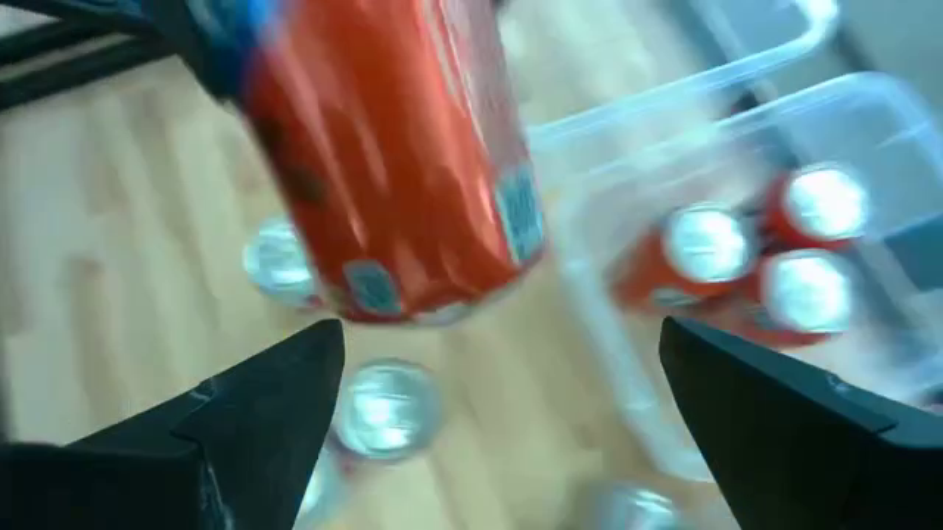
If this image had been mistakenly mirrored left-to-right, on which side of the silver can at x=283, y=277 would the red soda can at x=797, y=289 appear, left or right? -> Left.
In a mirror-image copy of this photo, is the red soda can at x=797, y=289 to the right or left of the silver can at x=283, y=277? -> Left.
